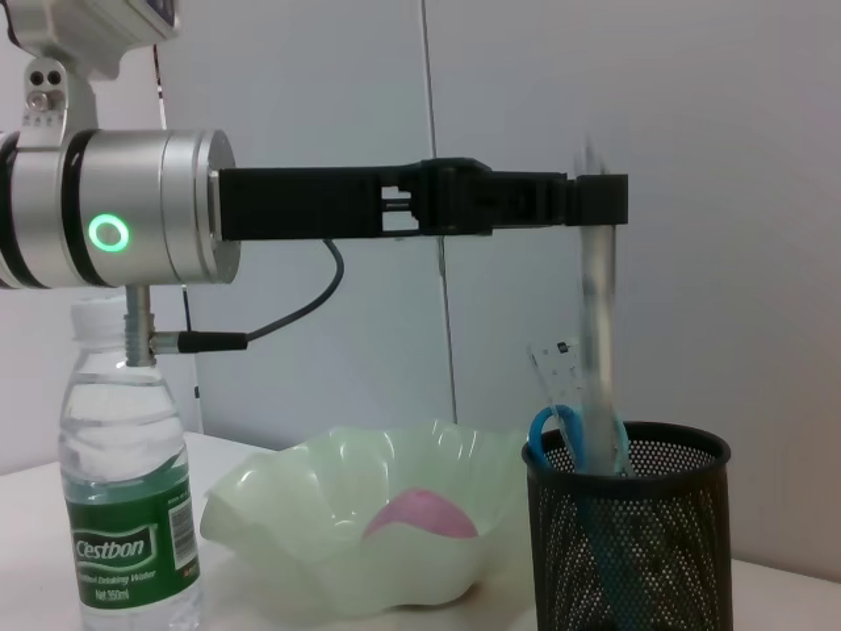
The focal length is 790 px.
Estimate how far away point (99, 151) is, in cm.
26.9
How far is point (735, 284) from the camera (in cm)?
43.1
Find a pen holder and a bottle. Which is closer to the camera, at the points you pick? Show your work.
Pen holder: pixel (628, 551), depth ≈ 29.9 cm
Bottle: pixel (121, 439), depth ≈ 38.6 cm
Compare the depths: 29.9 < 38.6
Closer: pen holder
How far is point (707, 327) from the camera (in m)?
0.45
